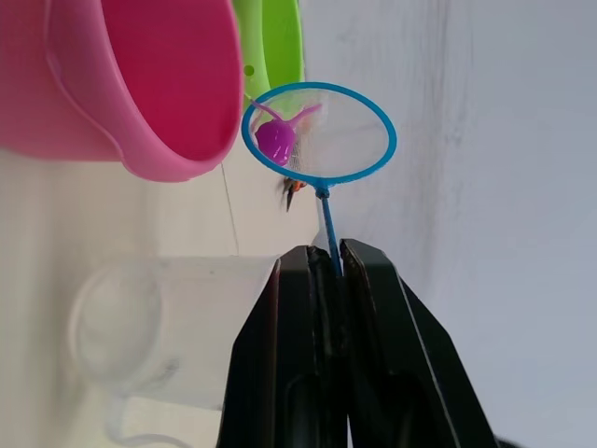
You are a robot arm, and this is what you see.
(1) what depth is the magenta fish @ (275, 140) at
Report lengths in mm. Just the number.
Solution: 173
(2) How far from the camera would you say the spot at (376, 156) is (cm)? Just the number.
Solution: 17.2
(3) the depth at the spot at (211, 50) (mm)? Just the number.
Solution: 183
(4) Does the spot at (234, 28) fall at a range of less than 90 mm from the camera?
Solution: no
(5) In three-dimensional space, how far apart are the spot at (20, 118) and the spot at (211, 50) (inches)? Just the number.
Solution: 3.5
